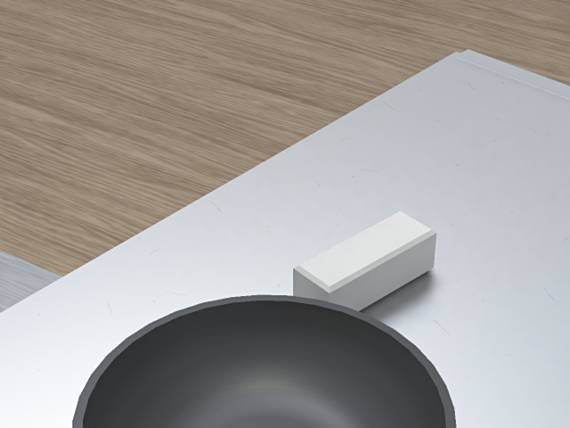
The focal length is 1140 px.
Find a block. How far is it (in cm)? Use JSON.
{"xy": [368, 264], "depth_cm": 40.3}
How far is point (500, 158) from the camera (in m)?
0.497
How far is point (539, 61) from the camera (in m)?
2.930
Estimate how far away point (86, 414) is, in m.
0.333
